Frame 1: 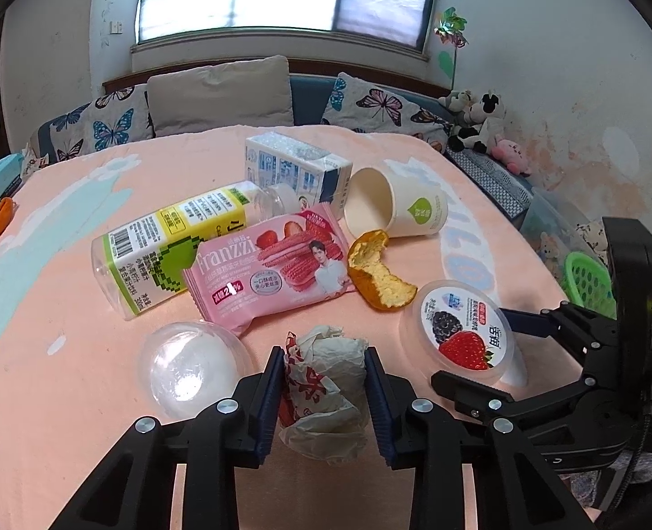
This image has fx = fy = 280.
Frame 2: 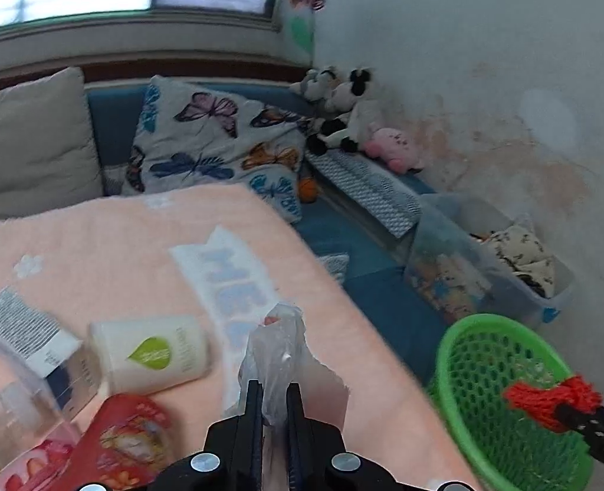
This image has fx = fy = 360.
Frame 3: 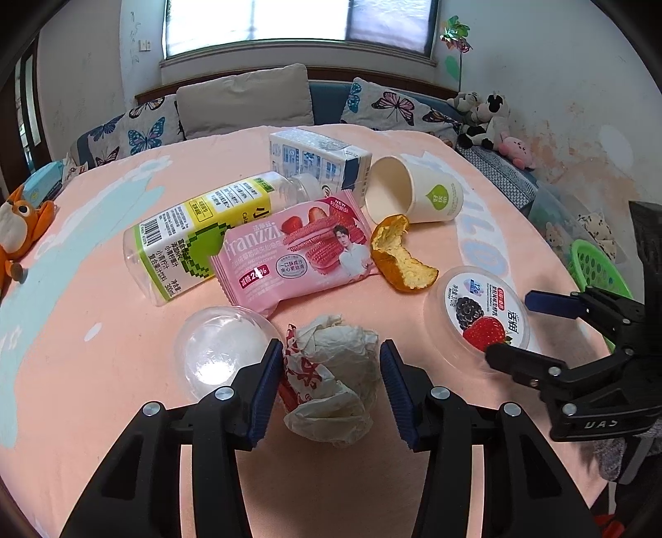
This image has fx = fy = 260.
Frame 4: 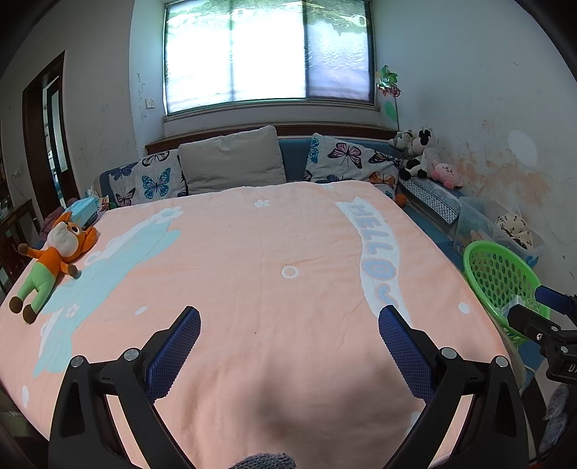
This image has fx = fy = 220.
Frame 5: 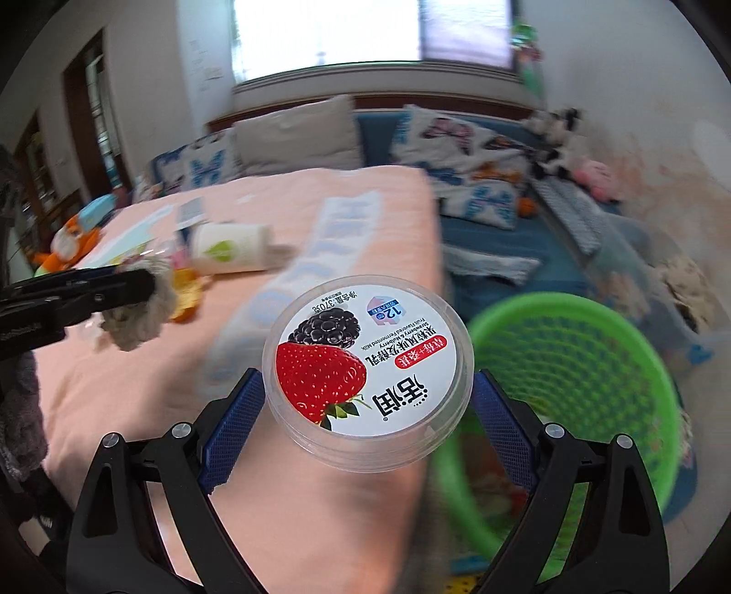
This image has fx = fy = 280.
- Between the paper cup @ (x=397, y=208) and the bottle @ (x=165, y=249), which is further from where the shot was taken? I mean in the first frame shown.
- The paper cup.
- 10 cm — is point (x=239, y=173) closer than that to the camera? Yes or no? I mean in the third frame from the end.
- No.
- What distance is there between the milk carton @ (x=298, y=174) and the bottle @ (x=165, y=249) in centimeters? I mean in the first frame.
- 13.0 cm.
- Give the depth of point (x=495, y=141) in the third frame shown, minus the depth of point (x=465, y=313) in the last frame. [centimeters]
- 26.9 cm.
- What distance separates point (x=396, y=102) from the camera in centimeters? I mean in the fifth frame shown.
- 123.4 cm.
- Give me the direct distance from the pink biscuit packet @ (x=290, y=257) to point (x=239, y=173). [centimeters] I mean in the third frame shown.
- 21.1 cm.
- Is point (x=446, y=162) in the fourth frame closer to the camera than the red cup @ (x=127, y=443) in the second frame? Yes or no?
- No.
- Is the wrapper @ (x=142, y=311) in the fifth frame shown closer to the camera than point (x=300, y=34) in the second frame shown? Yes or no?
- Yes.
